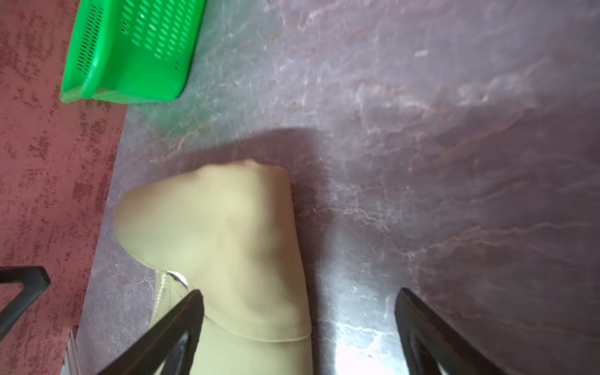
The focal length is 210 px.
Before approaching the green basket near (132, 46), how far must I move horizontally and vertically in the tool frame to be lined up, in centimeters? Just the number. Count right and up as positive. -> [-17.8, 10.8]
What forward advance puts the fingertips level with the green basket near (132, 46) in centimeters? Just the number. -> 21.2
